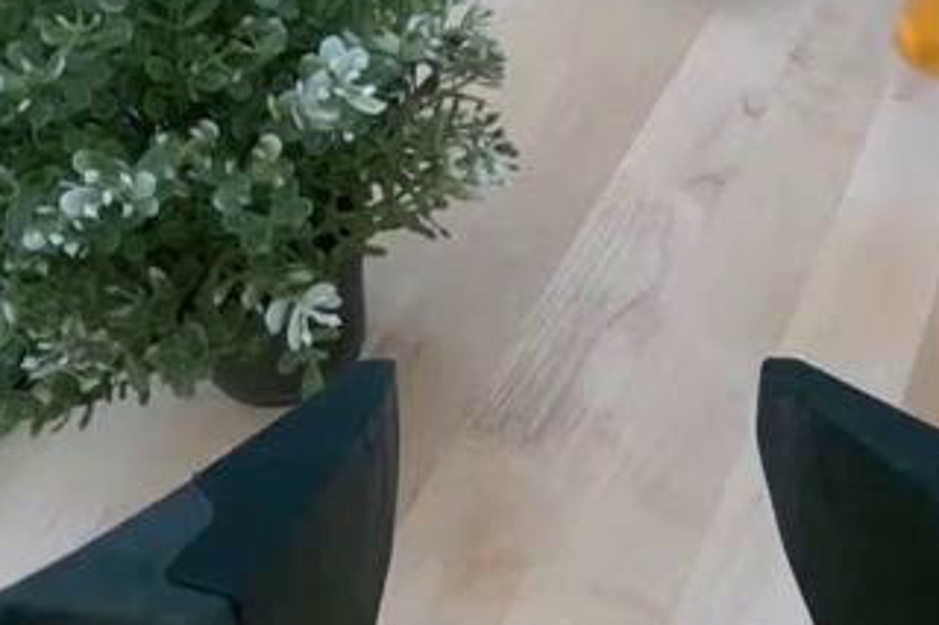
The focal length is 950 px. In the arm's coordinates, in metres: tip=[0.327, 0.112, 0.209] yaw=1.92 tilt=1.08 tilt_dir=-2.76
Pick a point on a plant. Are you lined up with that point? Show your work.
Plant: at (154, 89)
Where the gripper would land if it went straight down: below the picture
Offset right in the picture ≈ -0.095 m
Offset up in the picture ≈ 0.116 m
Picture right, in the arm's axes = (cos(yaw), sin(yaw)) = (cos(1.92), sin(1.92)) = (-0.342, 0.940)
Picture up, in the arm's axes = (-sin(yaw), cos(yaw)) = (-0.940, -0.342)
Move = offset right × picture right + offset up × picture up = -0.095 × (-0.342, 0.940) + 0.116 × (-0.940, -0.342) = (-0.077, -0.129) m
Goal = tip + move = (0.327, 0.112) + (-0.077, -0.129) = (0.250, -0.017) m
Length of the move = √((-0.077)² + (-0.129)²) = 0.150 m
Lined up (within 0.02 m)? 0.150 ≥ 0.02, so no
